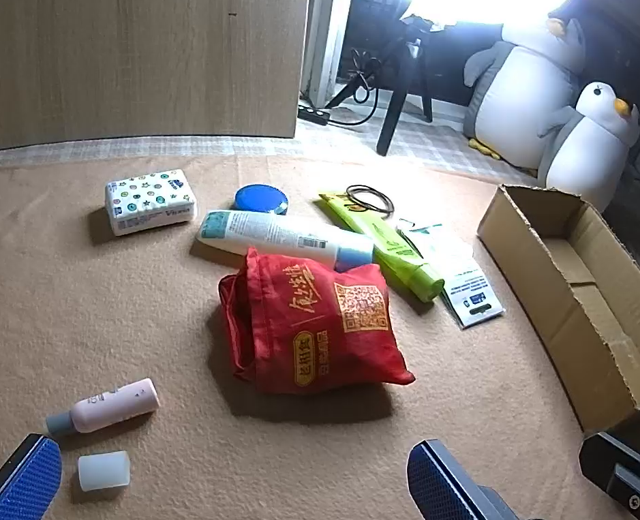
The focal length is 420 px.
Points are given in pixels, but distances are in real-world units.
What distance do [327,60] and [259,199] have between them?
1.030 feet

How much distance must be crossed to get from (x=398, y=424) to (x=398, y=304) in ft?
0.379

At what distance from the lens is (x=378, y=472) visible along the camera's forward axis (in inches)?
10.09

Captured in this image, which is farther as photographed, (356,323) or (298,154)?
(298,154)

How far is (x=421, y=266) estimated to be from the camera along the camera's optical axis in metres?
0.372

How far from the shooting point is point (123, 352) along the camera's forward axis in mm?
277

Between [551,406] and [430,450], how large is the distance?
0.304 metres

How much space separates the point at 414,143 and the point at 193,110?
330 mm

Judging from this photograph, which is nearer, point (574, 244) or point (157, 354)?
point (157, 354)

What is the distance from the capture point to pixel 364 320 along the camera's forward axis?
28.5 centimetres

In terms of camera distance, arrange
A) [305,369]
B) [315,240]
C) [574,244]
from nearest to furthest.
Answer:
[305,369] < [315,240] < [574,244]

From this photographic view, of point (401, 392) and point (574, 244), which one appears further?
point (574, 244)

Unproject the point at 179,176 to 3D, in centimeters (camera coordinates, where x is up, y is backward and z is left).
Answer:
(8.5, -39.2, 13.5)

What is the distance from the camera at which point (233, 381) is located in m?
0.282

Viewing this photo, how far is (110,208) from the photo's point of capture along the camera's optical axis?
346 mm

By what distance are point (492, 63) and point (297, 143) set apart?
380 millimetres

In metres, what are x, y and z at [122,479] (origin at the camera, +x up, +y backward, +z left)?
(-0.130, -0.203, 0.114)

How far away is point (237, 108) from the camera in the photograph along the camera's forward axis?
1.671 feet

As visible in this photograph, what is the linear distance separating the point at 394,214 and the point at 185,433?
1.058ft

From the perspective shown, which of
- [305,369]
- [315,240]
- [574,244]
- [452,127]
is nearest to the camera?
[305,369]

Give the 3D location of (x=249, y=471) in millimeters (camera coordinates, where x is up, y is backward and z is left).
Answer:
(-133, -239, 41)

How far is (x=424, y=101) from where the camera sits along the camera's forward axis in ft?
2.202

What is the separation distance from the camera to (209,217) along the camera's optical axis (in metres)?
0.369
